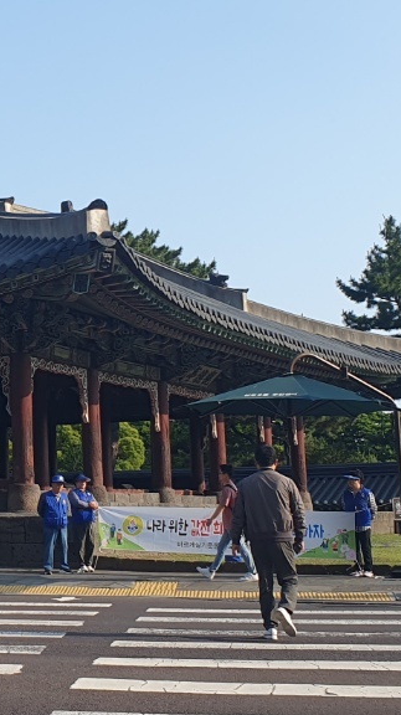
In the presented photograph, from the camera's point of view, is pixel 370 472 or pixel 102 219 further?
pixel 370 472

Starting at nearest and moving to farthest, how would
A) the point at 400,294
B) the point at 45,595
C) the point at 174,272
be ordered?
the point at 45,595 < the point at 174,272 < the point at 400,294

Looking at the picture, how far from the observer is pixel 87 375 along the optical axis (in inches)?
919

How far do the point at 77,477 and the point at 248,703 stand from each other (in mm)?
11052

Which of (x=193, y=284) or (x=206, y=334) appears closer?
(x=206, y=334)

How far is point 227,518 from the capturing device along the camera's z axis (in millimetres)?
16558

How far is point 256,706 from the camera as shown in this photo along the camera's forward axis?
707cm

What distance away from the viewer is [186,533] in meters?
17.8

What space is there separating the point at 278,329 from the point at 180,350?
6258mm

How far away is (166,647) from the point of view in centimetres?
950

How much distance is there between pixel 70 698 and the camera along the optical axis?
740 centimetres

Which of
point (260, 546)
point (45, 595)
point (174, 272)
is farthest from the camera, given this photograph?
point (174, 272)

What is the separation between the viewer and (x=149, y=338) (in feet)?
80.3

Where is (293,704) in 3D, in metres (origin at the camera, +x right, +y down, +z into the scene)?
(0.61, 2.27, 7.14)

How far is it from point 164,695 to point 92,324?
1537cm

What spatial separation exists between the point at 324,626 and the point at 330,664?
8.28 feet

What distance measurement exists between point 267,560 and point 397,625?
6.29 ft

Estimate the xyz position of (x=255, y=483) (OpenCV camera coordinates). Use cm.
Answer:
(52, 120, 1041)

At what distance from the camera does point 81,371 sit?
75.6ft

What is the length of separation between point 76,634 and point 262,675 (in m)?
2.80

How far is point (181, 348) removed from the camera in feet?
84.6

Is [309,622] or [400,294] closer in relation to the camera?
[309,622]

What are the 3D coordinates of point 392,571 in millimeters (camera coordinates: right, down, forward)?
(2957, 3289, 16689)
